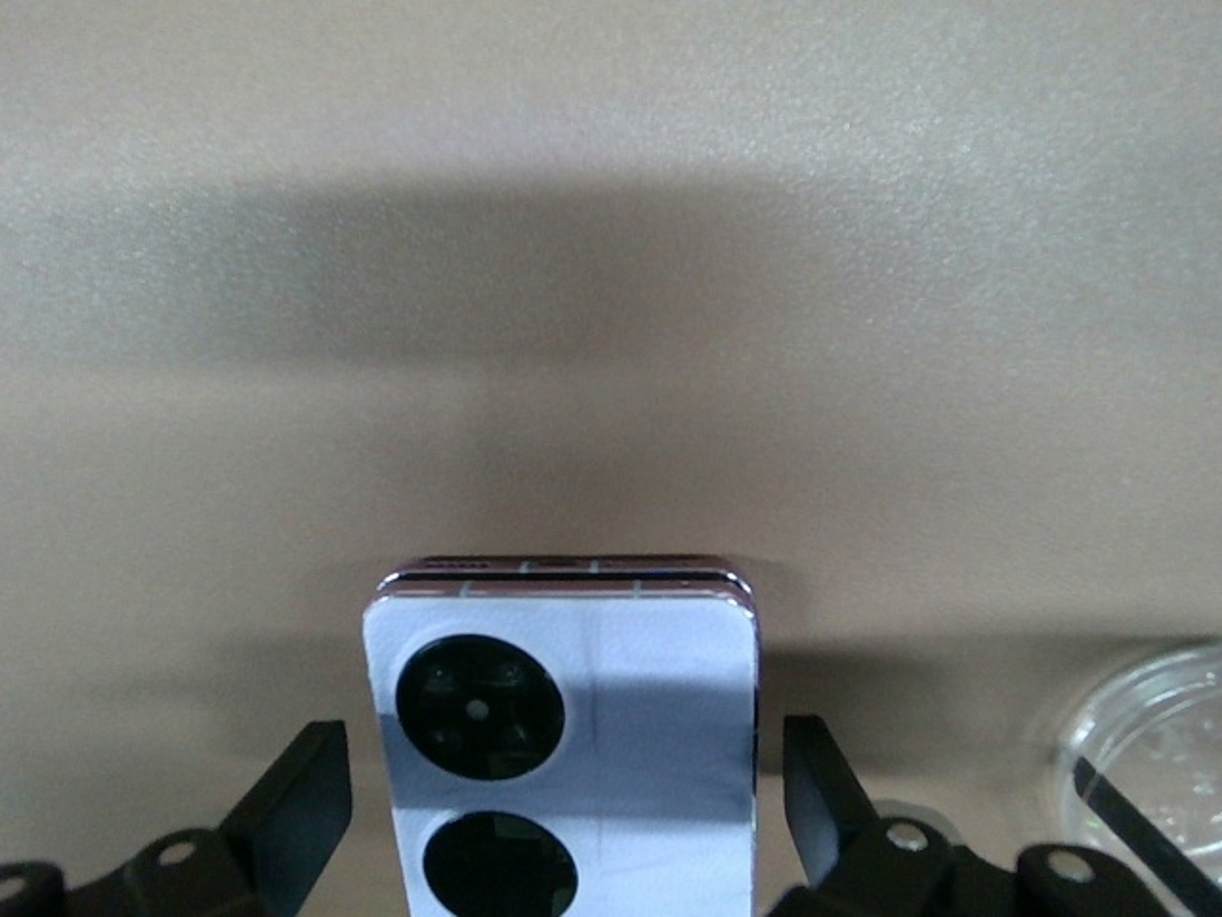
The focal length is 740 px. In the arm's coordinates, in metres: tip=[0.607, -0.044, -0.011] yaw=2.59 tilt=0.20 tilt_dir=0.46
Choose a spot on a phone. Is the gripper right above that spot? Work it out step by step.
Phone: at (566, 698)
Spot straight below the gripper: (567, 730)
Gap right in the picture ≈ 0.004 m
Gap up in the picture ≈ 0.024 m
Picture right, in the arm's axes = (cos(yaw), sin(yaw)) = (cos(2.59), sin(2.59)) = (-0.852, 0.524)
Picture up, in the arm's axes = (-sin(yaw), cos(yaw)) = (-0.524, -0.852)
Move = gap right × picture right + gap up × picture up = 0.004 × (-0.852, 0.524) + 0.024 × (-0.524, -0.852) = (-0.016, -0.018) m
Goal = tip + move = (0.607, -0.044) + (-0.016, -0.018) = (0.591, -0.062) m
Length of the move = √((-0.016)² + (-0.018)²) = 0.024 m
Lined up (within 0.02 m)? 0.024 ≥ 0.02, so no
